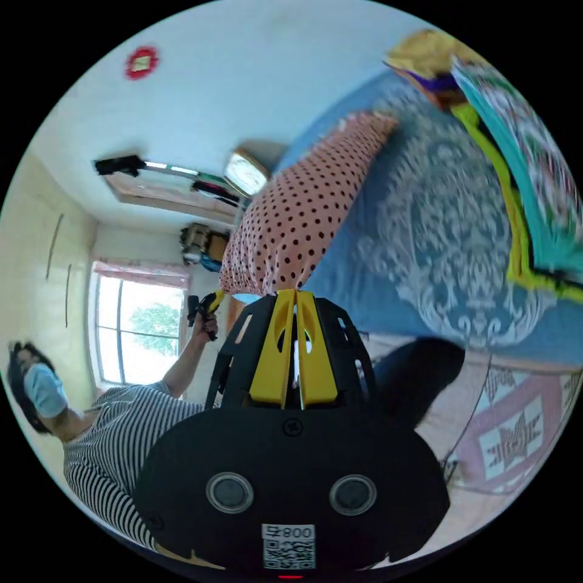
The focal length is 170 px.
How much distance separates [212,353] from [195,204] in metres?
3.501

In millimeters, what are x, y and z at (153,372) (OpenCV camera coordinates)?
(-3575, 1902, 3170)

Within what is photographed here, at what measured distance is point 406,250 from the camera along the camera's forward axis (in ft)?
1.007

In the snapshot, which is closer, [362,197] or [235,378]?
[235,378]

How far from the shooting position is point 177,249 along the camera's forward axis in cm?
316.4

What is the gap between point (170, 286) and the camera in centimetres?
314.4

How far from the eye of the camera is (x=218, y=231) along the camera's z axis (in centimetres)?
296.1

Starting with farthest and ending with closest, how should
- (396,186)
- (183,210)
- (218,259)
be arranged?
1. (218,259)
2. (183,210)
3. (396,186)

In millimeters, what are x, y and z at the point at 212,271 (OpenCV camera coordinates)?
(-1794, -573, 3447)

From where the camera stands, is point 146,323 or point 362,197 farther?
point 146,323

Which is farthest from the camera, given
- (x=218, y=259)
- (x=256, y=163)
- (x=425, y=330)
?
(x=218, y=259)

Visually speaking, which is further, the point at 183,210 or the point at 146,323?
the point at 146,323

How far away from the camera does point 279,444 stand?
4.0 centimetres

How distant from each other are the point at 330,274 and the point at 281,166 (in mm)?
1058

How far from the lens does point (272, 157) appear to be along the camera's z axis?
1.120m

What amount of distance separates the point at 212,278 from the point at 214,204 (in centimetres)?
199.5

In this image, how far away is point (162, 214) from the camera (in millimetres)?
2196

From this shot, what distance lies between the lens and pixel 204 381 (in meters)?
3.653

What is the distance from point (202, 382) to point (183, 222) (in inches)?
144.56

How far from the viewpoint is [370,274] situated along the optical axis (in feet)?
1.246

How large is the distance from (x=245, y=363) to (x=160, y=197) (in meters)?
3.057

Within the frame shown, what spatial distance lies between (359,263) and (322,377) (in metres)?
0.398

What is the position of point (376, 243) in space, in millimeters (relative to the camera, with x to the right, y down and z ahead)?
(200, -131, 378)
